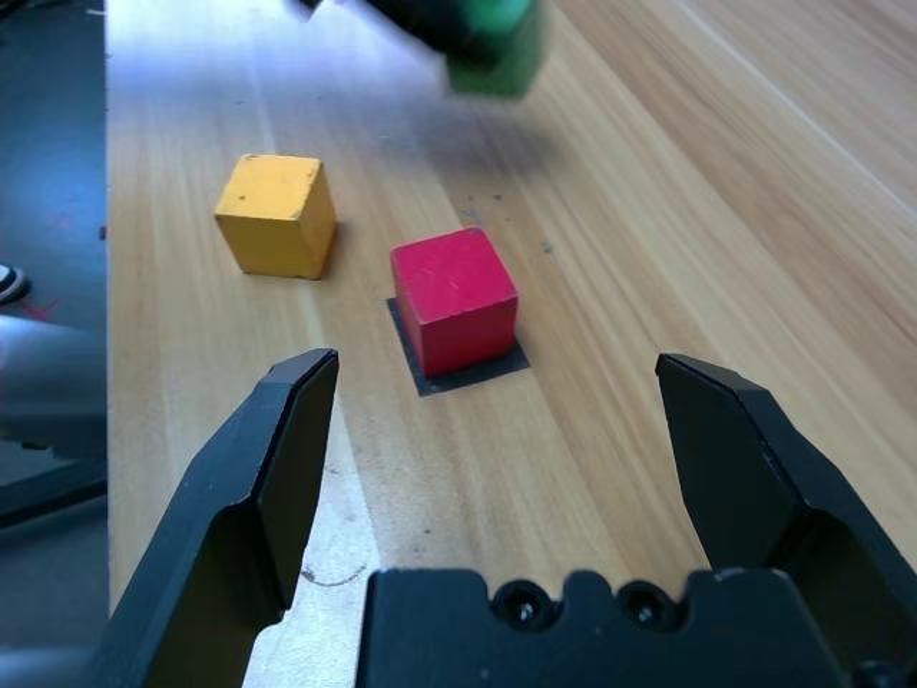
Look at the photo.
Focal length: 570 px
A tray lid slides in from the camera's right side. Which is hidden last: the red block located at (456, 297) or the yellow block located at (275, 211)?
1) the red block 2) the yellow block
2
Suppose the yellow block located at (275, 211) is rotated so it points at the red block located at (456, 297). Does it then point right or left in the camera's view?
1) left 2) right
2
